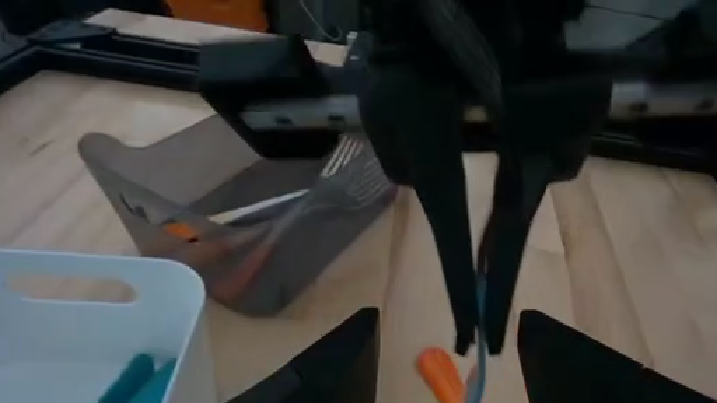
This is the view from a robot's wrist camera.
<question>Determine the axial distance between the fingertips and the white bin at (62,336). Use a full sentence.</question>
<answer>The gripper's remaining advance to be level with the white bin at (62,336) is 4.1 inches.</answer>
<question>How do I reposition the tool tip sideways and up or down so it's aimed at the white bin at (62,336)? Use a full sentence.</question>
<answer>Relative to where the gripper currently aims, the white bin at (62,336) lies 7.5 inches to the left and 2.4 inches down.</answer>
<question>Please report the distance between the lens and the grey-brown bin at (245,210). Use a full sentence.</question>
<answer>In this image, the depth of the grey-brown bin at (245,210) is roughly 13.3 inches.</answer>
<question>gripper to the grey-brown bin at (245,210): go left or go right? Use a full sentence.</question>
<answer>With the gripper as reference, the grey-brown bin at (245,210) sits to the left.</answer>
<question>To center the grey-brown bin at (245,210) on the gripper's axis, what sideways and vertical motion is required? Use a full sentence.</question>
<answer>To center the grey-brown bin at (245,210) on the tool axis, the gripper moves 5.4 inches to the left and 1.1 inches down.</answer>
